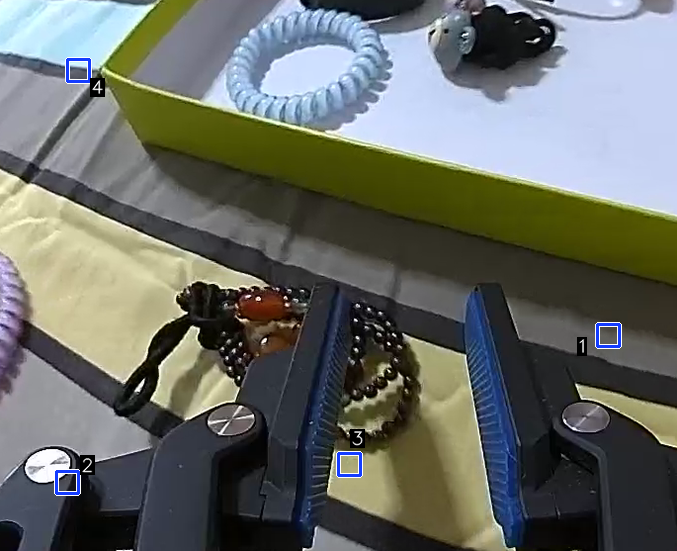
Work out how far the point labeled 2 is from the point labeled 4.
216 millimetres

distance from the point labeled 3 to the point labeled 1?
68 millimetres

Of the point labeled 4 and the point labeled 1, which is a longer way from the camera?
The point labeled 4

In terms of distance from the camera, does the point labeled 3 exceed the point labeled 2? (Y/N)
Y

